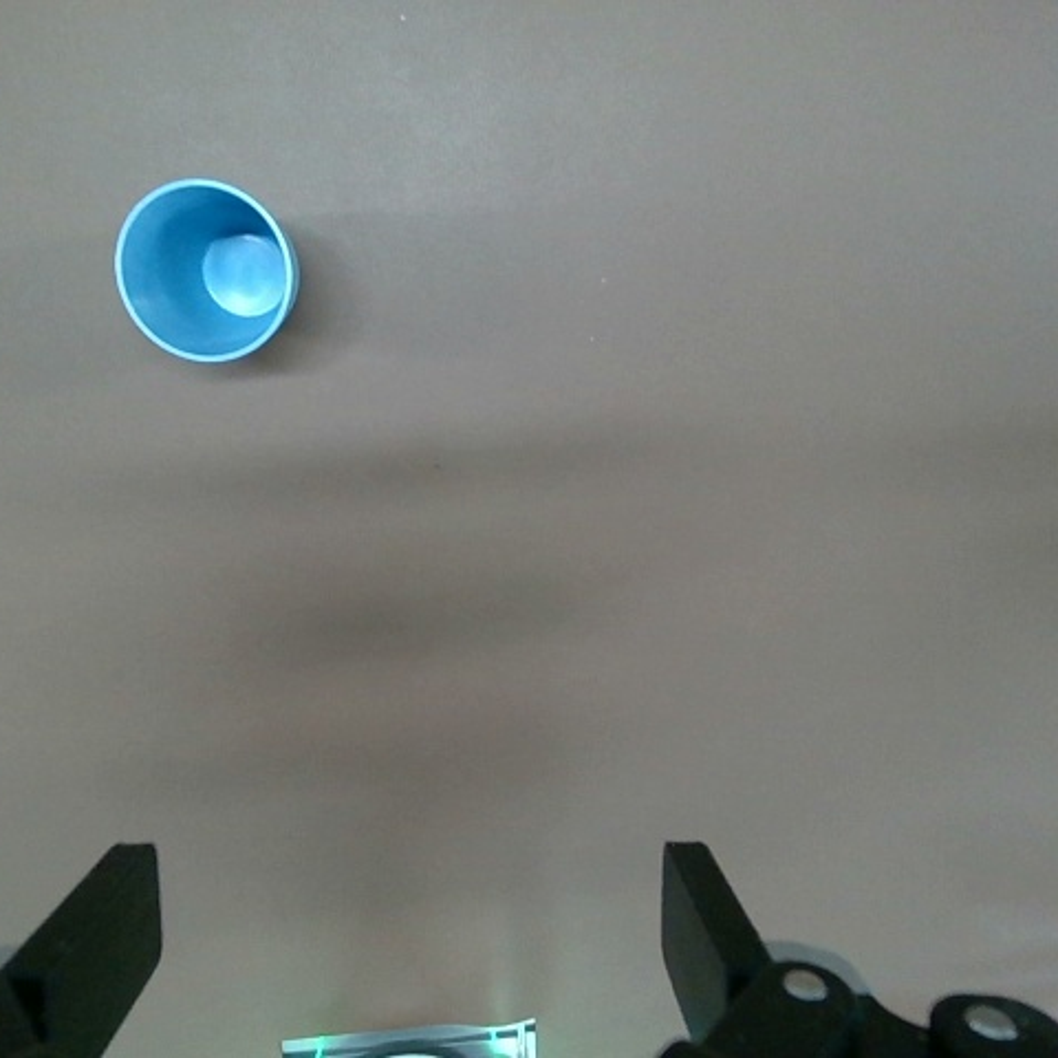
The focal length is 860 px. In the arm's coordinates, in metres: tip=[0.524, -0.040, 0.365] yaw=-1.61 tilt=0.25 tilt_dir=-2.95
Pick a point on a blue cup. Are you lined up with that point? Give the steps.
Blue cup: at (208, 265)
Spot straight below the gripper: (412, 445)
Error right in the image ≈ -0.108 m
Error up in the image ≈ 0.106 m
Image right, in the arm's axes = (cos(yaw), sin(yaw)) = (cos(-1.61), sin(-1.61)) = (-0.039, -0.999)
Image up, in the arm's axes = (-sin(yaw), cos(yaw)) = (0.999, -0.039)
Move = error right × image right + error up × image up = -0.108 × (-0.039, -0.999) + 0.106 × (0.999, -0.039) = (0.110, 0.104) m
Target = tip + move = (0.524, -0.040) + (0.110, 0.104) = (0.634, 0.064) m
Distance to move = √(0.110² + 0.104²) = 0.151 m
Lined up (within 0.02 m)? 0.151 ≥ 0.02, so no
